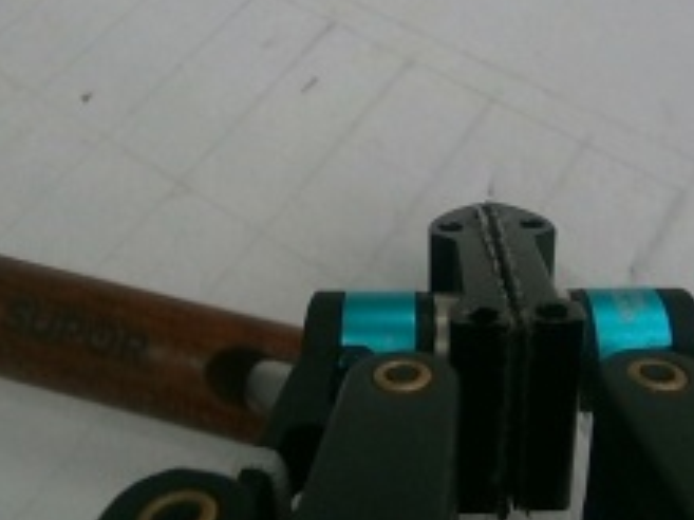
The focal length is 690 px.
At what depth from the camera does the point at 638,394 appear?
0.203 feet

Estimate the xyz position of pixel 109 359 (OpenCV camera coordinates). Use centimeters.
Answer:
(-3.1, 1.3, 9.5)

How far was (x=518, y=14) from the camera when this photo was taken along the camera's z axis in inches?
5.57

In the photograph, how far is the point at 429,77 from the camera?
0.14 meters

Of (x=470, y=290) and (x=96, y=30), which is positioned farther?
(x=96, y=30)

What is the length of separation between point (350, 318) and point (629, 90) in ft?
0.28

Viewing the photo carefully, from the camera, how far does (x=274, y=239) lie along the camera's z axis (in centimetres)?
12.2

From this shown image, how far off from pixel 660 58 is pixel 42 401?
12.9 centimetres

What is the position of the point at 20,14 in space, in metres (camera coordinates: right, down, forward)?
(-0.070, -0.053, 0.154)

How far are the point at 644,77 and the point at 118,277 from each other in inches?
4.17

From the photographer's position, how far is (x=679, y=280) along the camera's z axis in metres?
0.11

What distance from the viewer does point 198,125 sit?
0.14 m

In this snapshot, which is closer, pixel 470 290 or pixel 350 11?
pixel 470 290

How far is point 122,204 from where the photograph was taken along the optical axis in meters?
0.13

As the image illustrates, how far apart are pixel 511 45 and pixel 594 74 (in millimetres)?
18

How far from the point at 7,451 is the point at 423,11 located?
0.365 ft

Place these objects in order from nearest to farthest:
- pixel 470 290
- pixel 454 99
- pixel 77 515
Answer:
1. pixel 470 290
2. pixel 77 515
3. pixel 454 99

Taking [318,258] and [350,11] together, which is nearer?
[318,258]

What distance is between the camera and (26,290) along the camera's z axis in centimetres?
10.2

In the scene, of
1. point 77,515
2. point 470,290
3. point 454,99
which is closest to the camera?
point 470,290

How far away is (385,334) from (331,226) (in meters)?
0.05

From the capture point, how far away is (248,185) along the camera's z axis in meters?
0.13

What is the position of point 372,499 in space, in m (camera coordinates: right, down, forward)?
(0.002, 0.018, 0.052)
